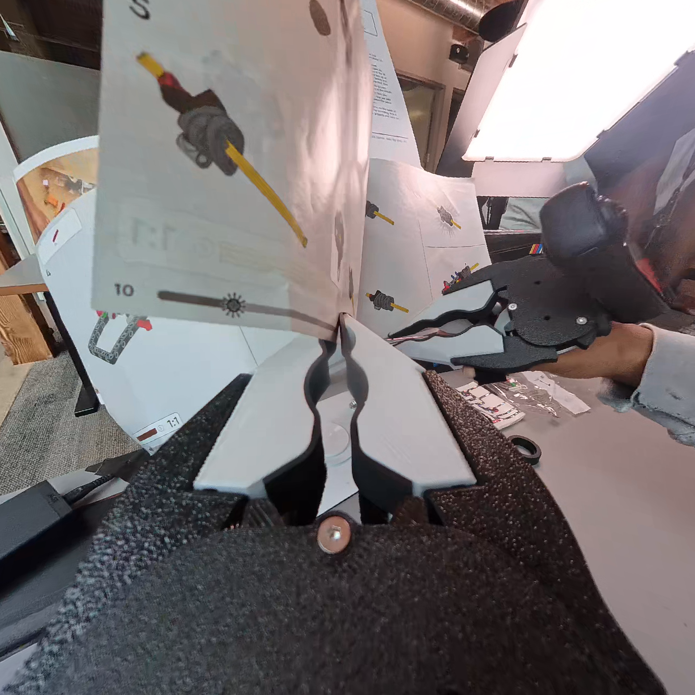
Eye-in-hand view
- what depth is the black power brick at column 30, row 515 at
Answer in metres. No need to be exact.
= 0.28
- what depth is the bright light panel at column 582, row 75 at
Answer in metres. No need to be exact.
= 0.37
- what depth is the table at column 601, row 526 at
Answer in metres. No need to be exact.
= 0.32
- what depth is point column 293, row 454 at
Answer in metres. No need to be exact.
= 0.07
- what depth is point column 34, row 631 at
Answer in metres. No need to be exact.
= 0.23
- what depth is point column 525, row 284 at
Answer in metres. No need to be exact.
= 0.22
